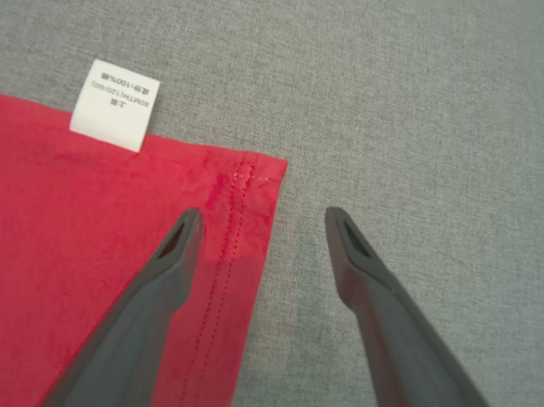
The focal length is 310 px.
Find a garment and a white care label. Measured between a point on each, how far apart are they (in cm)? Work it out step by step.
Garment: at (14, 216), depth ≈ 11.3 cm
White care label: at (111, 115), depth ≈ 11.9 cm
Difference in the image plane ≈ 5.1 cm
Depth difference = 11.9 - 11.3 = 0.6 cm
Distance = sqrt(difference in the image plane^2 + depth difference^2) = sqrt(5.1^2 + 0.6^2) = 5.1 cm
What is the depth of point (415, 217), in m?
0.153
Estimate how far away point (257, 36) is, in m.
0.156
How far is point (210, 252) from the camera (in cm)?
12.5
